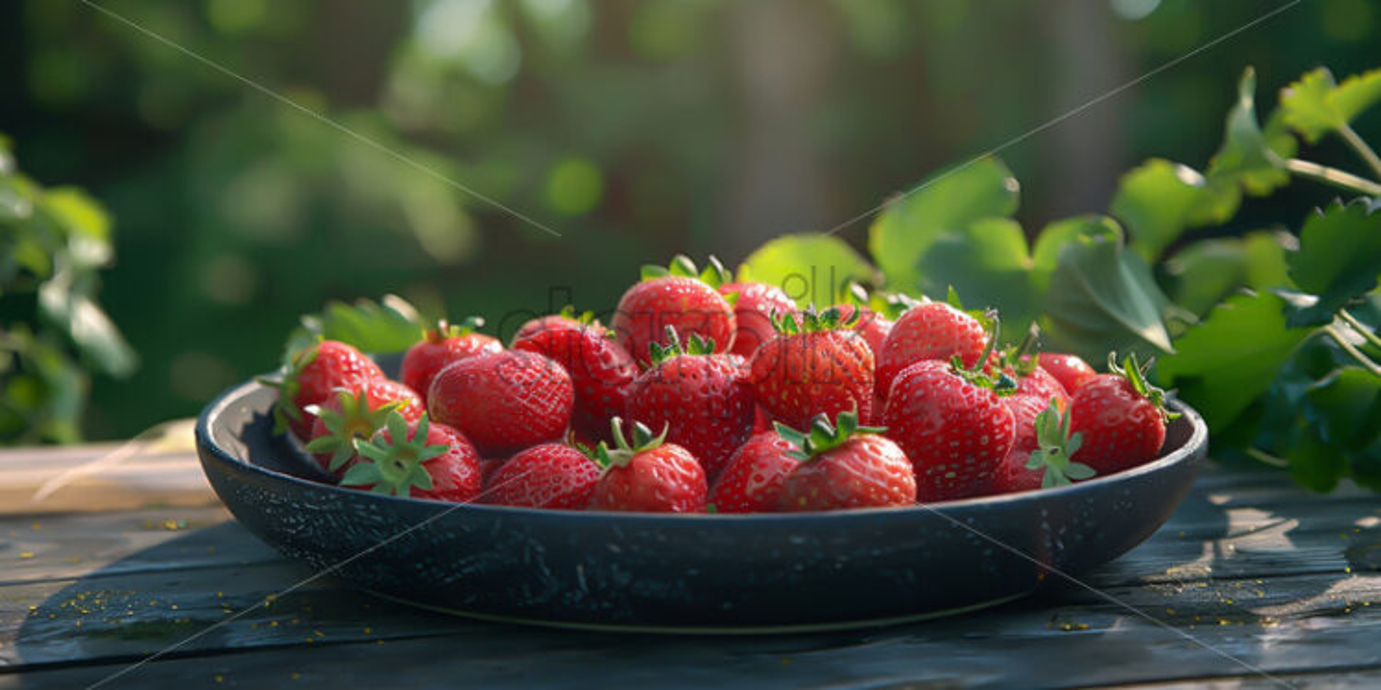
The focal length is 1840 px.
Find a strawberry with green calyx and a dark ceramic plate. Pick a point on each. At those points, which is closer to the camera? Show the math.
Strawberry with green calyx: pixel (951, 425), depth ≈ 50.6 cm
Dark ceramic plate: pixel (684, 545), depth ≈ 43.5 cm
Comparison: 43.5 < 50.6
Closer to the camera: dark ceramic plate
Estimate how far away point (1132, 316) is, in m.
0.660
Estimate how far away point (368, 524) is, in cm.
45.8
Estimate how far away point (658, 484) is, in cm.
48.4
